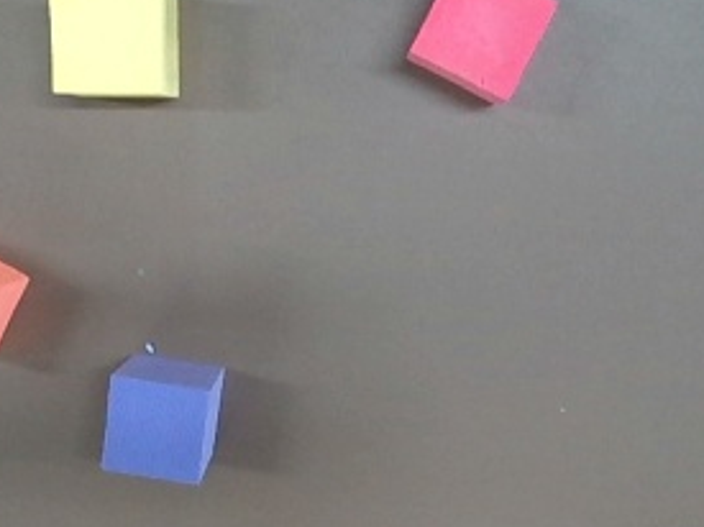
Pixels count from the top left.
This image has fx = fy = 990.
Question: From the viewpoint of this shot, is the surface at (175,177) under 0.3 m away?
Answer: no

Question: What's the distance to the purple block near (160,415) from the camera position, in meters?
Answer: around 0.578 m

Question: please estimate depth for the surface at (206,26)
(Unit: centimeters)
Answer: around 60.6 cm

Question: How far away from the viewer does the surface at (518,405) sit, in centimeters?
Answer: around 63.4 cm

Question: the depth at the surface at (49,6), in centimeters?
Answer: around 60.6 cm

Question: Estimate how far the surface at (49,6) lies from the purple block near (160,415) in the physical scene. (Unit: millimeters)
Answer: around 256 mm

